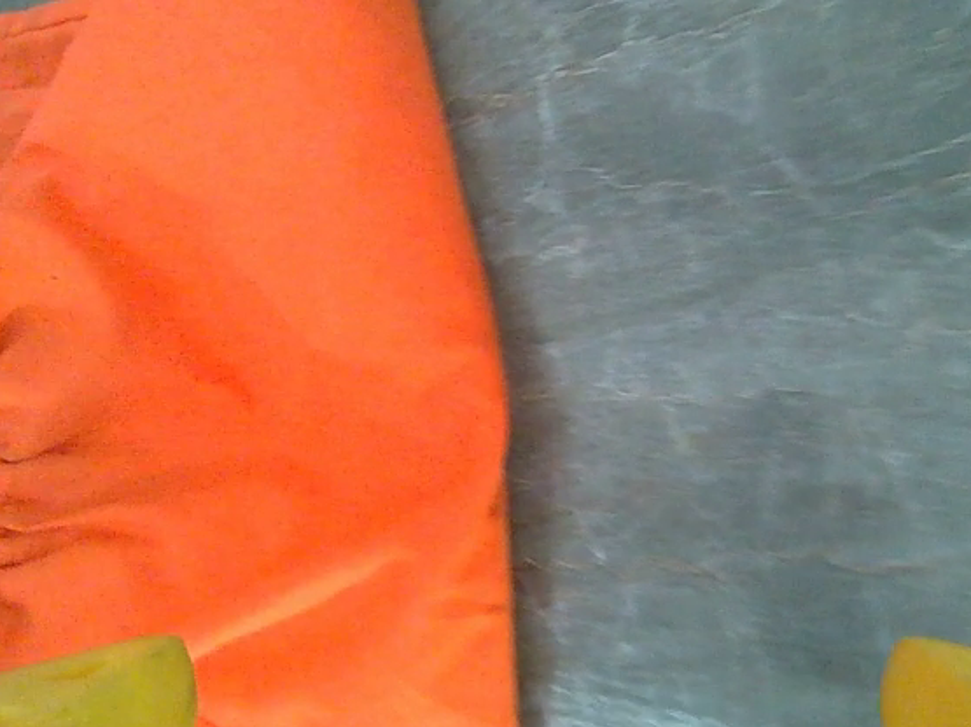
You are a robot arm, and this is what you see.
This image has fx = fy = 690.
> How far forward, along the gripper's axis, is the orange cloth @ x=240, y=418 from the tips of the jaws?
14.1 cm
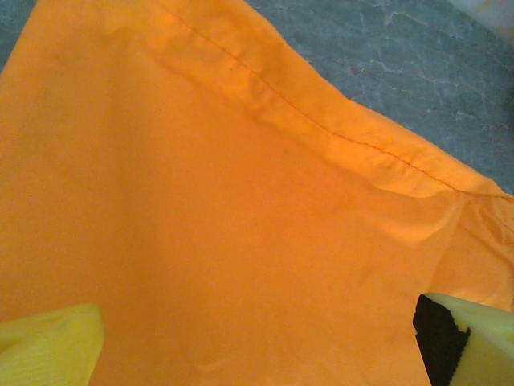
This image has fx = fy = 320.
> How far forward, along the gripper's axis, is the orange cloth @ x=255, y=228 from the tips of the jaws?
13.3 cm
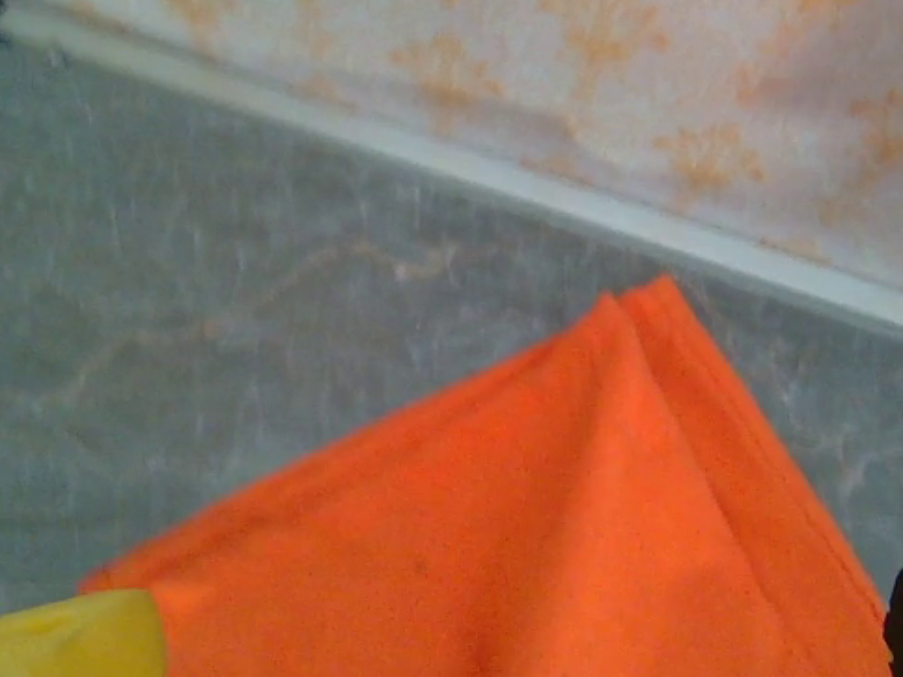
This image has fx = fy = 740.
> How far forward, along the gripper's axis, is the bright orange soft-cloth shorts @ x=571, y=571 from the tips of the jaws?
17.1 cm
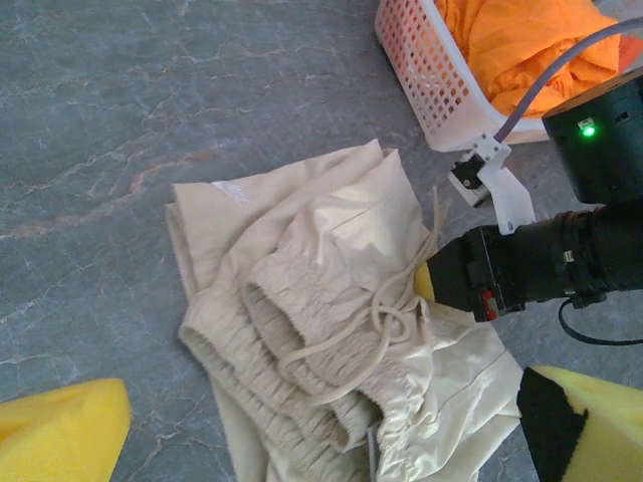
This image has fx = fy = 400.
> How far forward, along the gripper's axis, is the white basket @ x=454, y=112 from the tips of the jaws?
34.7 cm
